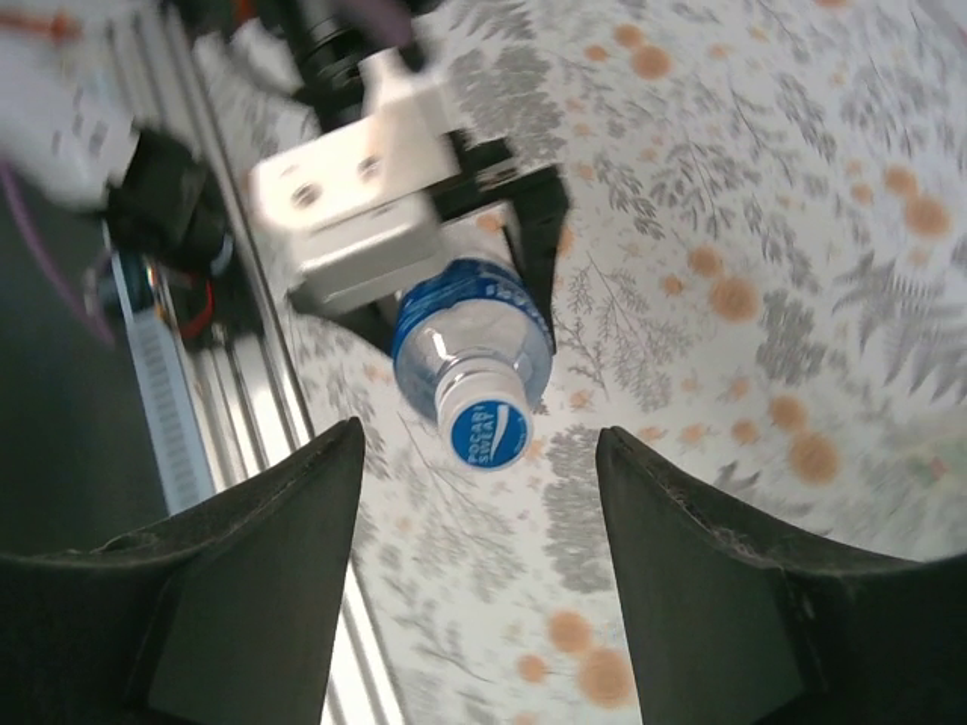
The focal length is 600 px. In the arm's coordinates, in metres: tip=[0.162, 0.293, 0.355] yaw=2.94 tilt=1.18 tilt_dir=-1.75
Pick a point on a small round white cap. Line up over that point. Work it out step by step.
Small round white cap: at (487, 428)
Where the gripper would land: (487, 461)
Offset right in the picture ≈ 0.000 m
Offset up in the picture ≈ 0.010 m
Picture right, in the arm's axes = (cos(yaw), sin(yaw)) = (cos(2.94), sin(2.94)) = (-0.980, 0.200)
Picture up, in the arm's axes = (-sin(yaw), cos(yaw)) = (-0.200, -0.980)
Move = offset right × picture right + offset up × picture up = 0.000 × (-0.980, 0.200) + 0.010 × (-0.200, -0.980) = (-0.002, -0.010) m
Target = tip + move = (0.162, 0.293) + (-0.002, -0.010) = (0.160, 0.283) m
Length of the move = √((-0.002)² + (-0.010)²) = 0.010 m
Already lined up (within 0.02 m)? 0.010 < 0.02, so yes
